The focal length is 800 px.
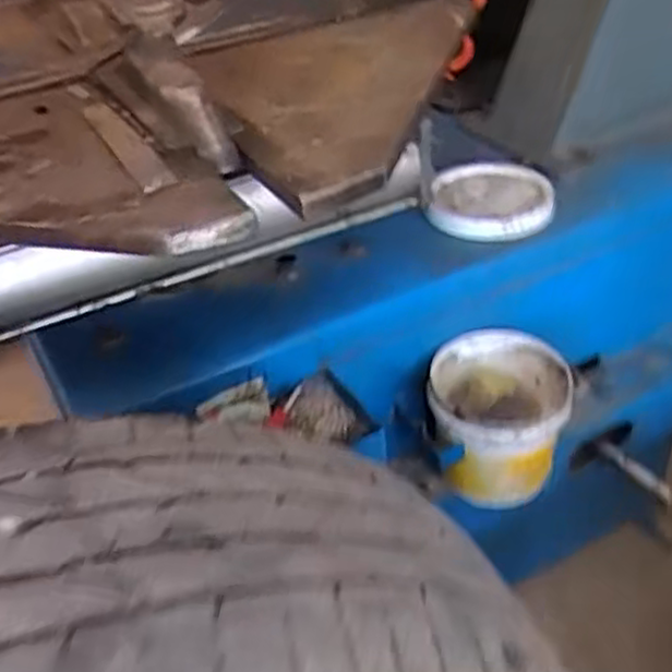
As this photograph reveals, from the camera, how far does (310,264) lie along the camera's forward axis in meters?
0.74

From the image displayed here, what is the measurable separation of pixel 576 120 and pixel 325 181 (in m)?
0.59

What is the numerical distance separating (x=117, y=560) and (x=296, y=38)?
1.573 ft

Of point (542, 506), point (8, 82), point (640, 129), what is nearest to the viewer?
point (8, 82)

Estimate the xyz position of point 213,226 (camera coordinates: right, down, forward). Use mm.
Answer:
(-62, -55, 417)

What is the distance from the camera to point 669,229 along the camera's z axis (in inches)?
31.35

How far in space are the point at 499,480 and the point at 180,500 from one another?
41.6 centimetres

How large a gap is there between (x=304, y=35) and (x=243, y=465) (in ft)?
1.37

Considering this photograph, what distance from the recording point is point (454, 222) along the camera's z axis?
761 millimetres

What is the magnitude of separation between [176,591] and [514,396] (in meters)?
0.47

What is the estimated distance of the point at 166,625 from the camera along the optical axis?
288mm

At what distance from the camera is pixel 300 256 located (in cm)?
74.3

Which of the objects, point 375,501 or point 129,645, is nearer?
point 129,645

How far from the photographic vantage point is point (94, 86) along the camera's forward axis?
605 millimetres

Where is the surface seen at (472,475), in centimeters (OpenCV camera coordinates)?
(12.3, 12.5, 70.3)

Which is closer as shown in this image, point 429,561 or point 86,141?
point 429,561

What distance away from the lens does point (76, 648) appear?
274 mm

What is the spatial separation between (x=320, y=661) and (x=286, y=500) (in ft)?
0.29

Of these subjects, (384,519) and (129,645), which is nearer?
(129,645)

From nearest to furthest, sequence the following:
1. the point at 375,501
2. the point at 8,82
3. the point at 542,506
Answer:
the point at 375,501 < the point at 8,82 < the point at 542,506

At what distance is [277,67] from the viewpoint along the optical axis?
620mm

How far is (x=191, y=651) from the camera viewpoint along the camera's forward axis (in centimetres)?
28.2

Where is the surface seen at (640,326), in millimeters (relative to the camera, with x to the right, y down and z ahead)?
(331, -10, 852)
